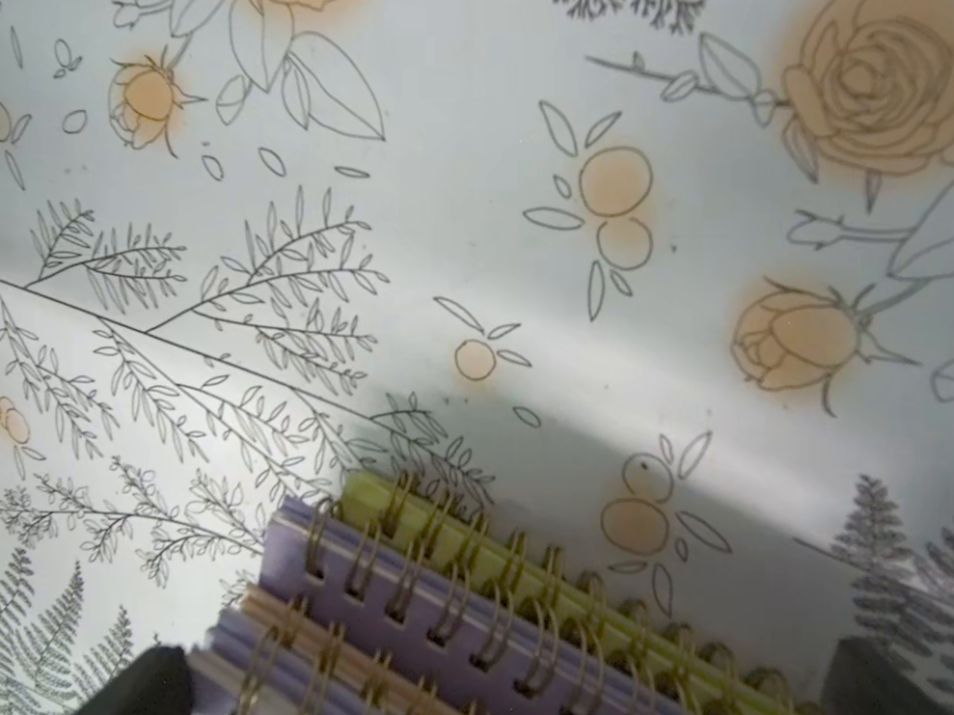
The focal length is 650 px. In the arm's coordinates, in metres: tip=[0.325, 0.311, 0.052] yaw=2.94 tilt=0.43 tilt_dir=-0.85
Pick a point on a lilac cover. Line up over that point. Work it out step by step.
Lilac cover: at (529, 713)
Where the gripper would land: (556, 558)
Gap right in the picture ≈ 0.002 m
Gap up in the picture ≈ -0.014 m
Picture right, in the arm's axes = (cos(yaw), sin(yaw)) = (cos(2.94), sin(2.94)) = (-0.980, 0.200)
Picture up, in the arm's axes = (-sin(yaw), cos(yaw)) = (-0.200, -0.980)
Move = gap right × picture right + gap up × picture up = 0.002 × (-0.980, 0.200) + (-0.014) × (-0.200, -0.980) = (0.001, 0.014) m
Target = tip + move = (0.325, 0.311) + (0.001, 0.014) = (0.326, 0.325) m
Length of the move = √(0.001² + 0.014²) = 0.014 m
Lined up to begin with (within 0.02 m)? 0.014 < 0.02, so yes
